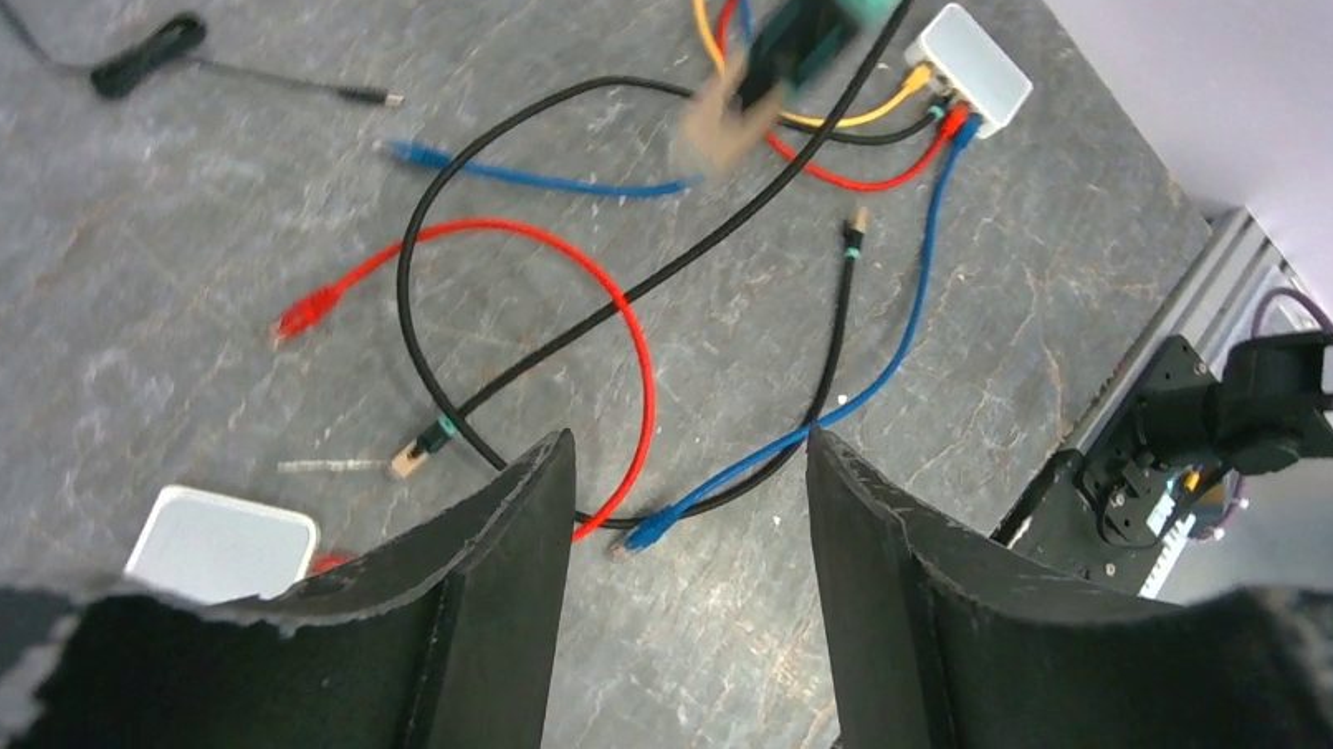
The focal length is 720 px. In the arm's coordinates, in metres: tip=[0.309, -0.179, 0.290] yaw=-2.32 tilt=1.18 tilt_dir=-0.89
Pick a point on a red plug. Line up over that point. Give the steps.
Red plug: pixel (311, 310)
Spot straight below the gripper: (527, 513)
Gap right in the picture ~ -0.122 m
Gap up in the picture ~ 0.105 m
Picture right, in the arm's axes = (cos(yaw), sin(yaw)) = (cos(-2.32), sin(-2.32)) = (-0.681, -0.732)
Picture up, in the arm's axes = (-sin(yaw), cos(yaw)) = (0.732, -0.681)
Move = gap right * picture right + gap up * picture up = -0.122 * (-0.681, -0.732) + 0.105 * (0.732, -0.681) = (0.160, 0.018) m
New position = tip + move = (0.309, -0.179) + (0.160, 0.018) = (0.469, -0.161) m
Distance to move = sqrt(0.160**2 + 0.018**2) = 0.161 m
Lined up already (within 0.02 m)? 0.161 >= 0.02, so no
